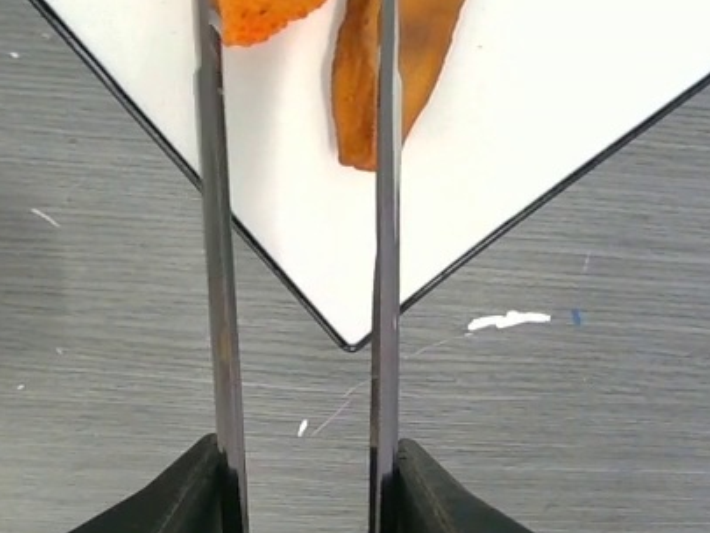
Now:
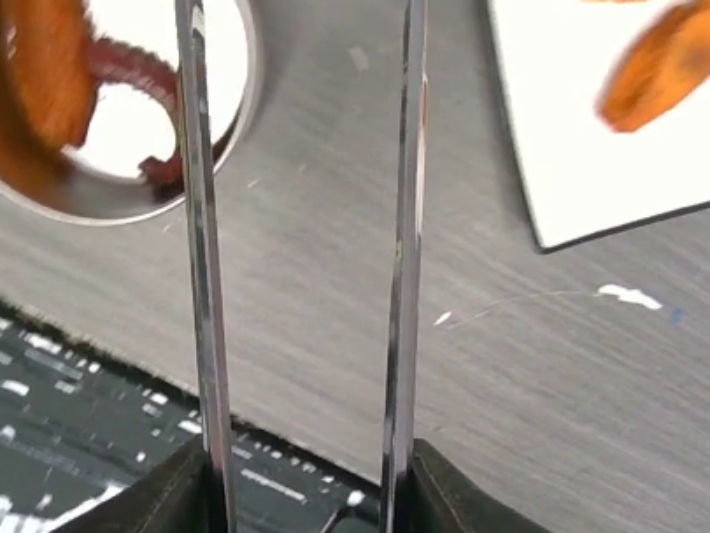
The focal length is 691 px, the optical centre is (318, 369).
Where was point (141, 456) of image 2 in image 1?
out of view
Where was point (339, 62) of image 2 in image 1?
[27, 229]
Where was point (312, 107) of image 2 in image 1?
[30, 287]
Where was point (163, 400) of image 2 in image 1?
out of view
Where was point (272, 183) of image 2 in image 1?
[39, 376]
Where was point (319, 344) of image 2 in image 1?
hidden
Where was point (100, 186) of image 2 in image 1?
out of view
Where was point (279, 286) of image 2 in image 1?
[112, 466]
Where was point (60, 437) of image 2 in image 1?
out of view
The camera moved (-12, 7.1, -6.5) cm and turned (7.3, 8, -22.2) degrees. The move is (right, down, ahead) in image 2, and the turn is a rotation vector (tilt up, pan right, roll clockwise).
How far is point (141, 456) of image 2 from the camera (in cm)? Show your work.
Same point in image 1: out of view, so can't triangulate
Depth: about 36.5 cm
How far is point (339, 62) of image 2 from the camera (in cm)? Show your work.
Same point in image 1: (27, 229)
Lens distortion: small
With the camera's turn undone = (27, 229) rotated by (-7.3, -8, 22.2) degrees = (-19, 189)
Parallax in x = -19 - 339 = -358 px
Pixels from centre = -19 - 318 = -337 px
Depth = (focal length * move right - pixels from centre * move ahead) / parallax = (691 * (-12) - (-337) * (-6.5)) / (-358) = (-8292 - 2190.5) / (-358) = -10482.5 / (-358) = 29.3 cm
